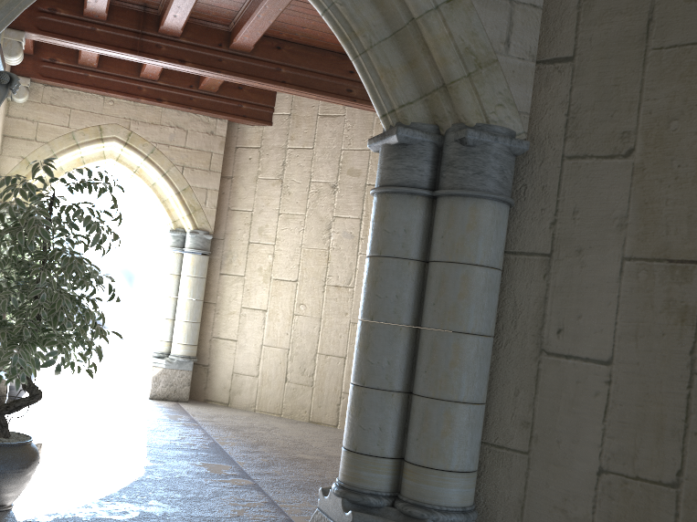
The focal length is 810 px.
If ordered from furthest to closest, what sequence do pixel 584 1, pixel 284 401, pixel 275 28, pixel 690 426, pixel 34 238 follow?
pixel 284 401 → pixel 275 28 → pixel 34 238 → pixel 584 1 → pixel 690 426

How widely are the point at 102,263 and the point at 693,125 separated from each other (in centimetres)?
822

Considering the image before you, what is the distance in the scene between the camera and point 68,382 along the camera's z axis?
8.49 m

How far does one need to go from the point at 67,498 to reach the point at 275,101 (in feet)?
17.7

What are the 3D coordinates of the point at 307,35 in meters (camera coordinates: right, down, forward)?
(-0.34, -1.86, 6.74)

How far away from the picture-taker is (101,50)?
646cm

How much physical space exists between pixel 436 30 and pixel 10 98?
5.97m

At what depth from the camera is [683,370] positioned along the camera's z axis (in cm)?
246

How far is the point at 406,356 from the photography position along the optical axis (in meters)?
2.82

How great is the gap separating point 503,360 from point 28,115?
629cm

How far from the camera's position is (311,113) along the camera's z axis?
8226 mm

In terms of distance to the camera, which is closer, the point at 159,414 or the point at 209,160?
the point at 159,414

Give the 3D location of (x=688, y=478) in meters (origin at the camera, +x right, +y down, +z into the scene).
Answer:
(1.00, 0.64, 2.41)

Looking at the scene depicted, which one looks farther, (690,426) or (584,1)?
(584,1)

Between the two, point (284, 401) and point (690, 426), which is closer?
point (690, 426)

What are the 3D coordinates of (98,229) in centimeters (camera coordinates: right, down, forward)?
(-119, -15, 380)

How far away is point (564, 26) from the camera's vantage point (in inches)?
114

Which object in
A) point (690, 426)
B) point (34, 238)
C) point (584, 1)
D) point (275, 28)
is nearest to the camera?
point (690, 426)

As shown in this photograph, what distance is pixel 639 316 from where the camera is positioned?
257 cm

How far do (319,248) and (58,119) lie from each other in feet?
9.27

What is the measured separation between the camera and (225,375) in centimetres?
830

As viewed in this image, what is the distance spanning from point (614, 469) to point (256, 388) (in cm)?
588

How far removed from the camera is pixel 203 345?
845 cm
